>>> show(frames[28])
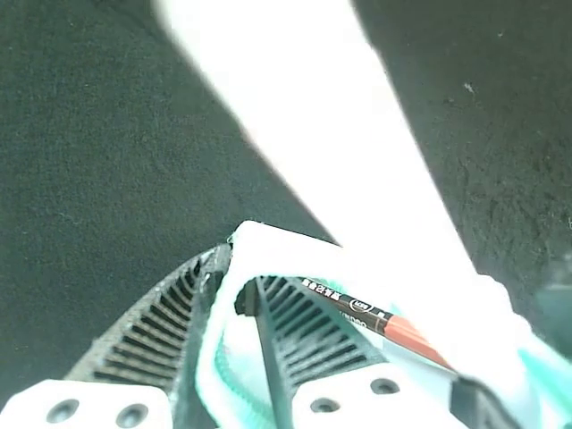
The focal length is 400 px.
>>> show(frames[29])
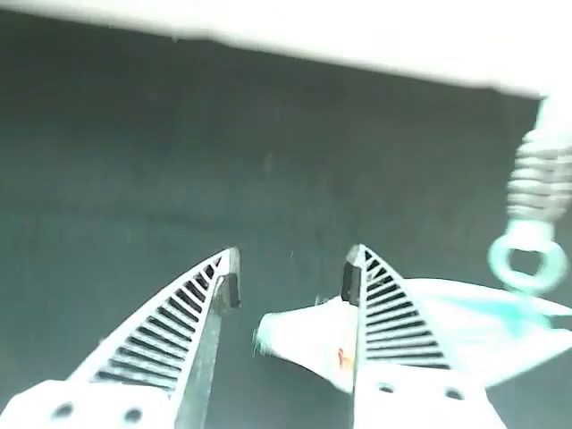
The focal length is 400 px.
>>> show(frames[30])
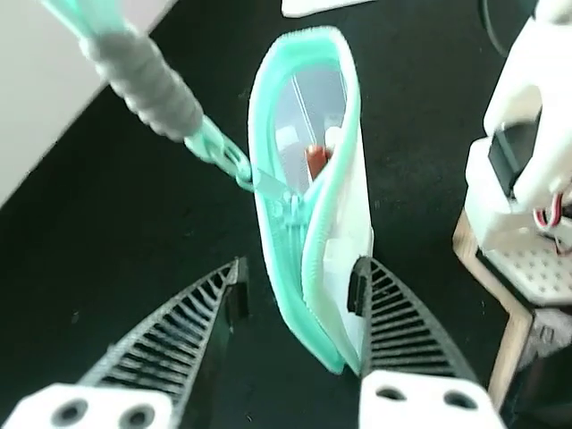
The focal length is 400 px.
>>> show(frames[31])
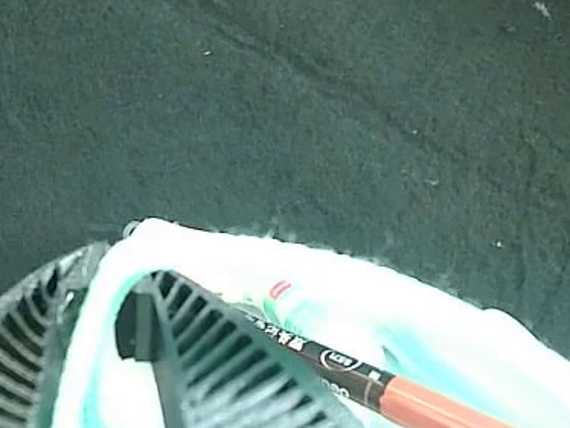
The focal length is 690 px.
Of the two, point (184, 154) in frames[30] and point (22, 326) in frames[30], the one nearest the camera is point (22, 326) in frames[30].
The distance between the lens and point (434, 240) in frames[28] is 21cm.
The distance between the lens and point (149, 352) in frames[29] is 9cm.
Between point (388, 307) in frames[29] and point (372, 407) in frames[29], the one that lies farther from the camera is point (388, 307) in frames[29].
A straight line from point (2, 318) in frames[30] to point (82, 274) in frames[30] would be 10cm long.
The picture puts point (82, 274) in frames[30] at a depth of 50cm.
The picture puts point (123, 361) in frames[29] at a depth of 9cm.
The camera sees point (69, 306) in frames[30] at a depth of 48cm.
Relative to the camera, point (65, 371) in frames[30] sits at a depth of 45cm.
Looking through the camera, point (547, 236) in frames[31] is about 21cm away.
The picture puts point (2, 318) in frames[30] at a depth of 47cm.
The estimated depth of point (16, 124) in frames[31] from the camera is 18cm.
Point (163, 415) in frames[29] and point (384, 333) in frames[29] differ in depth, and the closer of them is point (163, 415) in frames[29].
